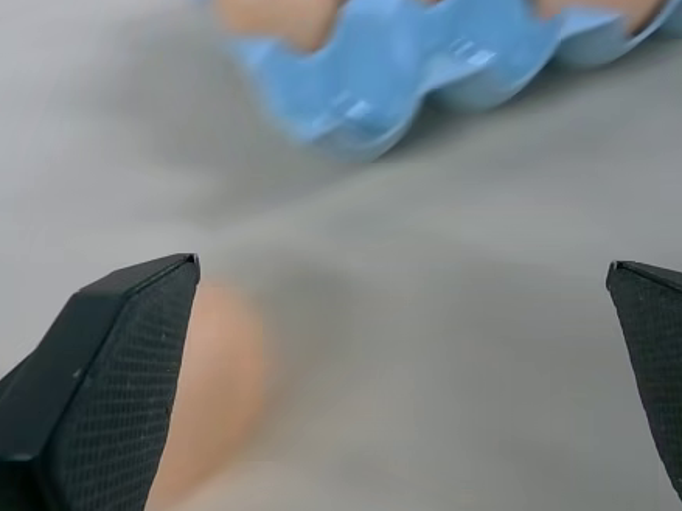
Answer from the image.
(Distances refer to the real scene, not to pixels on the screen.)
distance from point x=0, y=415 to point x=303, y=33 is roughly 166 mm
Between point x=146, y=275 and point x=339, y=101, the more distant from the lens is point x=339, y=101.
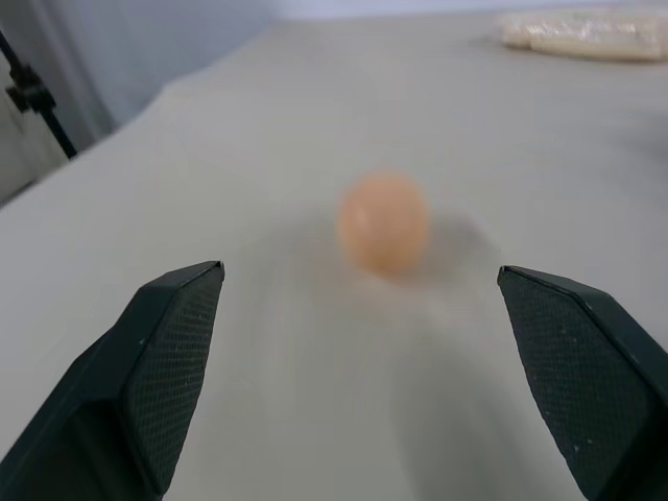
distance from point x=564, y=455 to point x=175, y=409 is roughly 70 mm
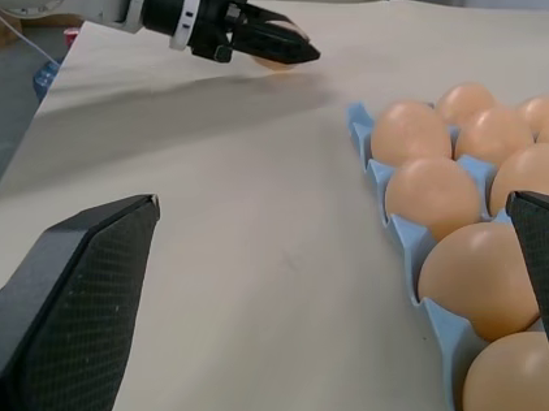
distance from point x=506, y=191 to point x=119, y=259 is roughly 193 mm
